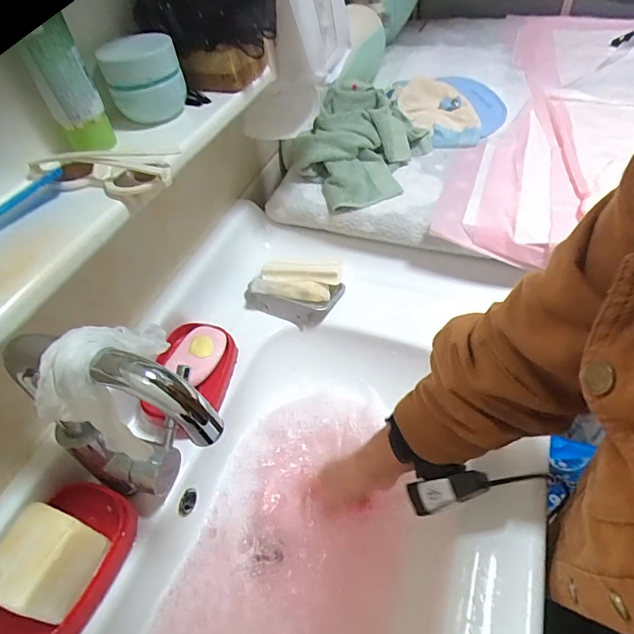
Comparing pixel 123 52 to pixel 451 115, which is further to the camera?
pixel 451 115

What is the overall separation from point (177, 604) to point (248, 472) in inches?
5.84

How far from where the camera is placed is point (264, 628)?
1.459 ft

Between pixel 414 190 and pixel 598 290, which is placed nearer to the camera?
pixel 598 290

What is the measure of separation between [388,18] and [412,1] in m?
0.15

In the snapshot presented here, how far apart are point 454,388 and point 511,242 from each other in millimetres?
291

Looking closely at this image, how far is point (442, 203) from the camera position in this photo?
1.980ft

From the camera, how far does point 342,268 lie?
24.40 inches

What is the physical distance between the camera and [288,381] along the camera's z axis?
606 mm

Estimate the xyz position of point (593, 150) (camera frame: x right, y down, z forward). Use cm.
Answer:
(40.1, -24.2, 64.3)

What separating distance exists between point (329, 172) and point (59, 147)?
37.3cm

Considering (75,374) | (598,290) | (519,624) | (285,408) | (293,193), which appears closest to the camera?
(598,290)

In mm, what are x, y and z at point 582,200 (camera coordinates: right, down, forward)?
(339, -149, 567)

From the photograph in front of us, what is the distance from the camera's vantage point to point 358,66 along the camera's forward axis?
30.26 inches

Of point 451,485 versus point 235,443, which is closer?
point 451,485

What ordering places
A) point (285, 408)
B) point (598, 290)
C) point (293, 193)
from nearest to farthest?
point (598, 290)
point (285, 408)
point (293, 193)

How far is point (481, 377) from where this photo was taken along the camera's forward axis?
31.7cm

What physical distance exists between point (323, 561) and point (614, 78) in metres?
0.90

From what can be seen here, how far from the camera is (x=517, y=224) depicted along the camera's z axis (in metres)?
0.56

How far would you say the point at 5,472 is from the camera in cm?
40.7

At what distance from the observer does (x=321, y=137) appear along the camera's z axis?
0.66m

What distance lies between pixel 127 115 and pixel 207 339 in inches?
9.71

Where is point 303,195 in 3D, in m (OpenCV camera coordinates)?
(-0.020, -0.180, 0.658)
